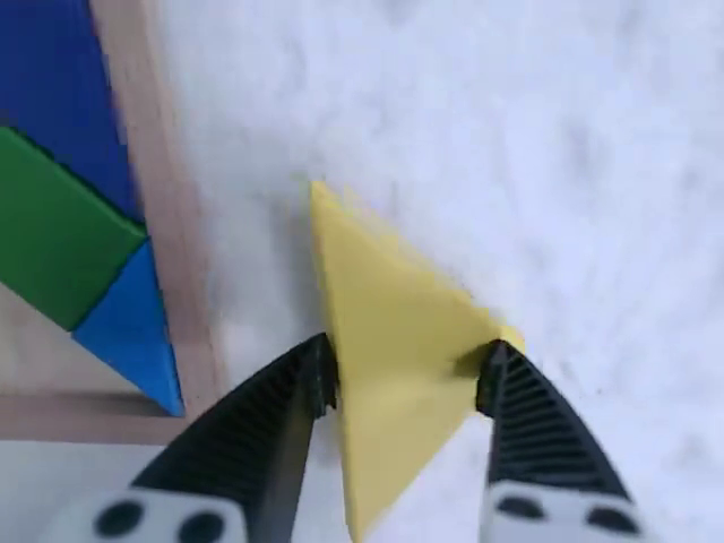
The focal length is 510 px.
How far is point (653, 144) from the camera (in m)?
0.107
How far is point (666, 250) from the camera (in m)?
0.117
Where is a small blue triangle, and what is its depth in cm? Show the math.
Pixel: (121, 330)
Endpoints: (83, 345), (166, 328)
Apparent size = √((166 − 83)² + (345 − 328)²) = 85 px
True size ≈ 2.2 cm
Distance = focal length × true size / apparent size = 510 × 2.2 / 85 = 13.2 cm
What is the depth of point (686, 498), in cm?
14.5
